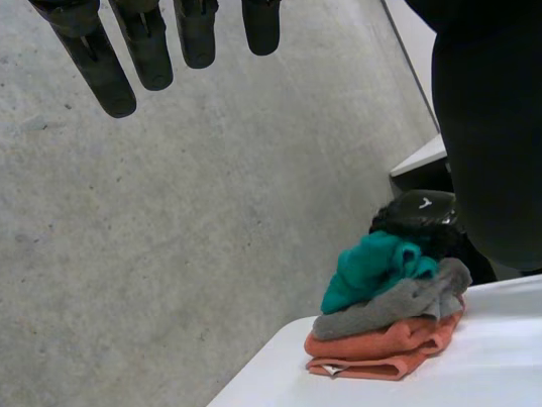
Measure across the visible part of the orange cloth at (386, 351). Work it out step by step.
True size ≈ 23.0 cm
Endpoints: (307, 363), (449, 342)
Size in pixels = √((449 - 307)² + (363 - 342)²) = 144 px
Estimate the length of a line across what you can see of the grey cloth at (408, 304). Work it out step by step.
True size ≈ 22.7 cm
Endpoints: (333, 339), (470, 276)
Size in pixels = √((470 - 333)² + (339 - 276)²) = 151 px
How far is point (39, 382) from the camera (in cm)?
54.2
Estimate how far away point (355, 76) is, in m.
1.775
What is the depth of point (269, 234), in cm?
101.0
